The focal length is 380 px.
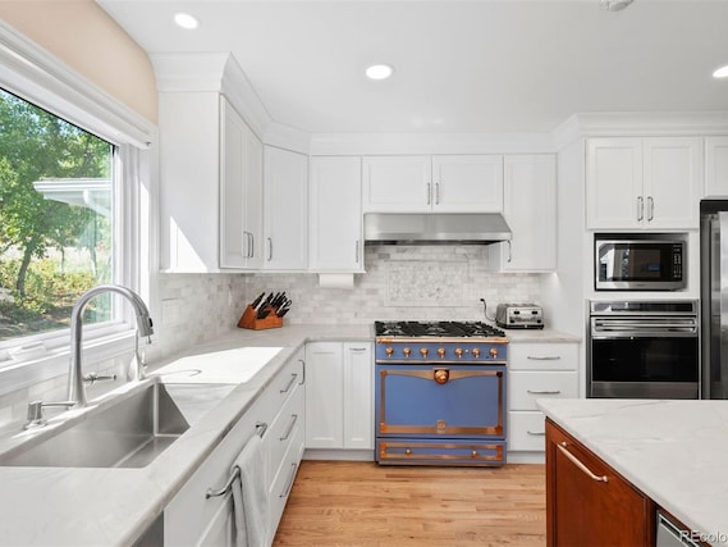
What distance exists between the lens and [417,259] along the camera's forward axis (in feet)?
11.0

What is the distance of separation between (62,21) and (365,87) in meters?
1.42

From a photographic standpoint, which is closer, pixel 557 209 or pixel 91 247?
pixel 91 247

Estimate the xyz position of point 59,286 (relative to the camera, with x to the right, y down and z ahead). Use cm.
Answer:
(-123, 5, 148)

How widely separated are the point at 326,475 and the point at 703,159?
339cm

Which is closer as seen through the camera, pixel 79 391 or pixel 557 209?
pixel 79 391

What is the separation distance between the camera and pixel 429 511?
2.22 meters

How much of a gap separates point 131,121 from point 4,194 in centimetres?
69

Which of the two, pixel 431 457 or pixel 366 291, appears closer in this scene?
pixel 431 457

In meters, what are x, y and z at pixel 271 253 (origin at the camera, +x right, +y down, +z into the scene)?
(-0.71, -0.16, 2.88)

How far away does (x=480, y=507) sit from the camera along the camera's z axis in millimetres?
2268

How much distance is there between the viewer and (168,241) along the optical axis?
78.1 inches

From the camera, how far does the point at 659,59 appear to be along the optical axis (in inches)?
77.9

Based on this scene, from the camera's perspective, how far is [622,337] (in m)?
2.64

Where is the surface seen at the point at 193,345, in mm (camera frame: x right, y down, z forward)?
(-1069, 450, 2330)

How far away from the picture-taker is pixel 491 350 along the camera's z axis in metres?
2.72

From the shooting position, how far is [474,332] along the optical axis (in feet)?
9.33

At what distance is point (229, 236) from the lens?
214 centimetres

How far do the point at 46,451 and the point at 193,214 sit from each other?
48.6 inches

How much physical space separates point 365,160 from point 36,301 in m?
2.29

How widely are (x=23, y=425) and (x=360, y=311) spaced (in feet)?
8.10

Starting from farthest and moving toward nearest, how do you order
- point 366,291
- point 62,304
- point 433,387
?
point 366,291
point 433,387
point 62,304

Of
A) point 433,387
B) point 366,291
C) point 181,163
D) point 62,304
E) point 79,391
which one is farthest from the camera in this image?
point 366,291
